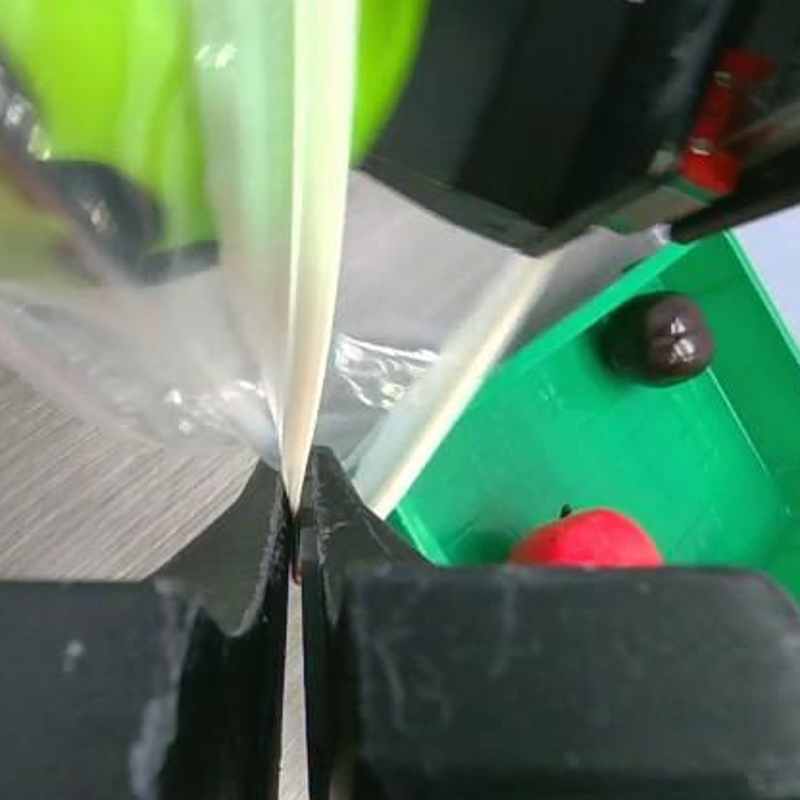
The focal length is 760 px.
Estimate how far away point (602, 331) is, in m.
0.503
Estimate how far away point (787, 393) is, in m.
0.532
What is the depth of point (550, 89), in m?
0.135
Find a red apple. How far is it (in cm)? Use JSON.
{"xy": [597, 537], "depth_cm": 35.8}
